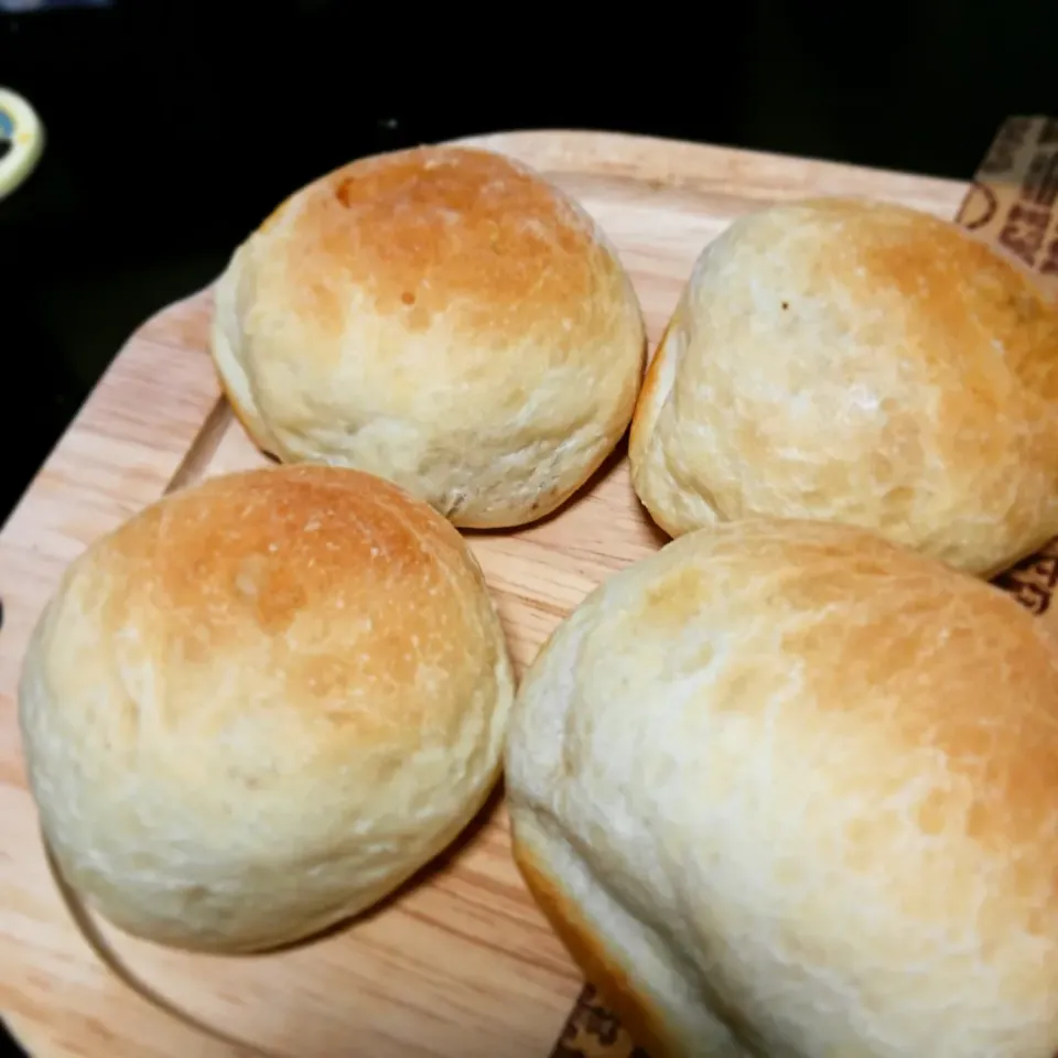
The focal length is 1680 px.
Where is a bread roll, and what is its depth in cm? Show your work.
Position in the image: (263, 705)
Edges: (68, 881), (459, 537)
Size in pixels = √((459 - 68)² + (881 - 537)²) = 521 px
Actual size ≈ 8.2 cm
Distance = focal length × actual size / size in pixels = 1680 × 8.2 / 521 = 26.4 cm
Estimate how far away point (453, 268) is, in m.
0.30
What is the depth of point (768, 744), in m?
0.24
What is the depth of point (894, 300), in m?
0.29
